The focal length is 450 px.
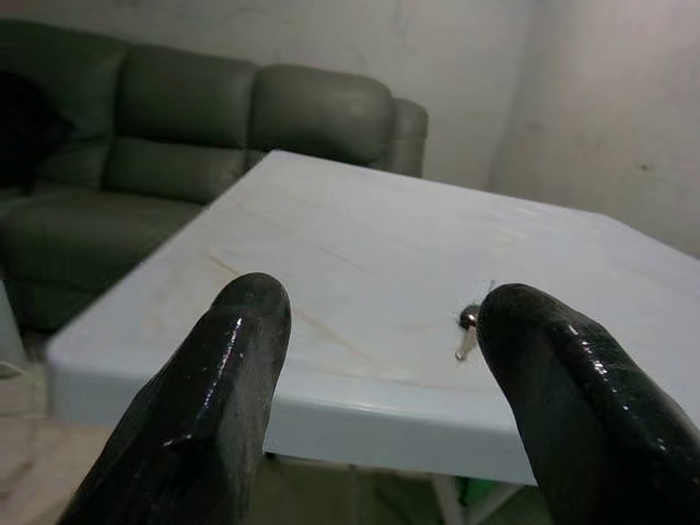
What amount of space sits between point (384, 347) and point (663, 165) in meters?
0.989

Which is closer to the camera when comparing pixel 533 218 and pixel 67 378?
pixel 67 378

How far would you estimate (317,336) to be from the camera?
1.021 feet

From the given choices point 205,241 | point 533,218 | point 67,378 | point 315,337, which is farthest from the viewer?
point 533,218

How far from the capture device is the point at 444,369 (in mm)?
303

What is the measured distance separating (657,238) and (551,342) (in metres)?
1.099

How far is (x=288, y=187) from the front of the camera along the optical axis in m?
0.699

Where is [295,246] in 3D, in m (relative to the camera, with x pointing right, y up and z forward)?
(-0.062, 0.013, 0.469)

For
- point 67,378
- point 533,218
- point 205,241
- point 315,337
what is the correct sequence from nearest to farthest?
point 67,378, point 315,337, point 205,241, point 533,218

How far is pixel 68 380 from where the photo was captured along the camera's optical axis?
23.3 centimetres

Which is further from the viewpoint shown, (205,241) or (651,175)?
(651,175)

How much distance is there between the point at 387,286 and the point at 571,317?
13.37 inches

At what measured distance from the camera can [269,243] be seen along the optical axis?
0.462 metres

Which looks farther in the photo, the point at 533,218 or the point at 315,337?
the point at 533,218

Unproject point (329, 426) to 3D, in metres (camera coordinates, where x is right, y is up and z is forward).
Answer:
(-0.014, -0.092, 0.244)

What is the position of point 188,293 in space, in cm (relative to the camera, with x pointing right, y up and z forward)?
(-12.5, -2.6, 33.3)

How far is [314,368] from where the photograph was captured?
0.277 metres

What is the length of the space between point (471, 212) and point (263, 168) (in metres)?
0.372

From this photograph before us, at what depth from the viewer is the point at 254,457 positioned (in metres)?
0.078

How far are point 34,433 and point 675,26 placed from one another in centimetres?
174.1

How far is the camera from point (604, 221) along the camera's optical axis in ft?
2.999

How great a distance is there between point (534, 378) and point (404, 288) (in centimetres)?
33.9

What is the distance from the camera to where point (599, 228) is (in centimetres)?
84.3
